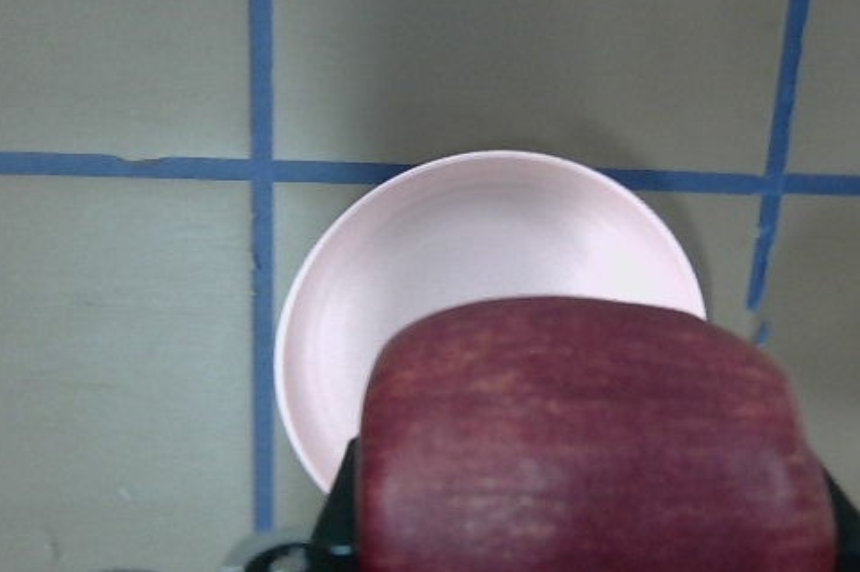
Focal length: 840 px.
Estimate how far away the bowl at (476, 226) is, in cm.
37.0
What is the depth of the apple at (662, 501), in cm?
12.3
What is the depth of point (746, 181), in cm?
39.9
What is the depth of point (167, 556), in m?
0.420
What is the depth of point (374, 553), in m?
0.120
